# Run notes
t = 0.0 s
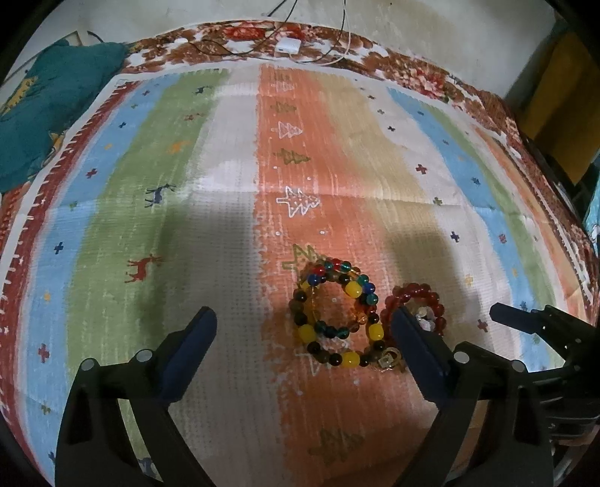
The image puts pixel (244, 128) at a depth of 0.272 m.
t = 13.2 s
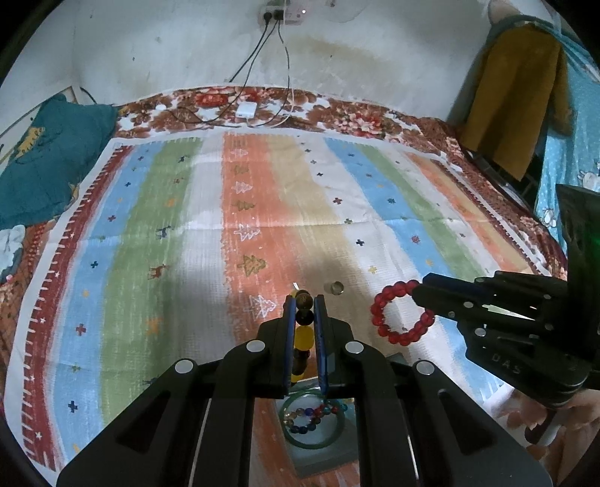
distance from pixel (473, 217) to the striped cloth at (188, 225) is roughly 0.788 m
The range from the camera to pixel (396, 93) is 0.944 m.
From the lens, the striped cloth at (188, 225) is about 0.357 m away.
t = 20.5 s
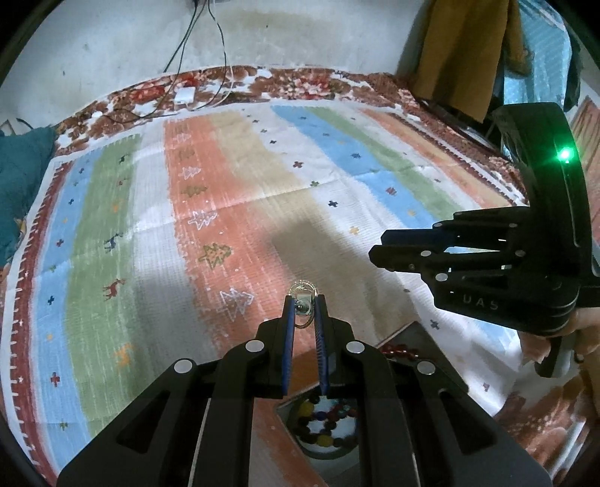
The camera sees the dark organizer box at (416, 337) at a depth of 0.175 m.
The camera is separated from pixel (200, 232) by 0.285 m.
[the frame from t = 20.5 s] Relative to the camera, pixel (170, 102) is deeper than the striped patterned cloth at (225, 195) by 0.222 m.
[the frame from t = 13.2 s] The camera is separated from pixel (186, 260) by 0.311 m.
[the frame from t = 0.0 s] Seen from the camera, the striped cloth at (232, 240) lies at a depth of 0.190 m.
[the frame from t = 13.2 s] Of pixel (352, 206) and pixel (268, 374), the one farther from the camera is pixel (352, 206).
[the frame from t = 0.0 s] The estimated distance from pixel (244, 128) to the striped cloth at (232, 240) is 0.175 m.
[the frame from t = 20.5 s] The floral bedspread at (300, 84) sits 0.755 m from the camera.
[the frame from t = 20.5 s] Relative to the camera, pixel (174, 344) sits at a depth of 0.189 m.
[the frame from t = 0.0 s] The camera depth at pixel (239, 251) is 0.186 m.
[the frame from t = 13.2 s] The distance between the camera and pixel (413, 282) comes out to 0.169 m.
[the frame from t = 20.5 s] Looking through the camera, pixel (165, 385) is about 0.053 m away.
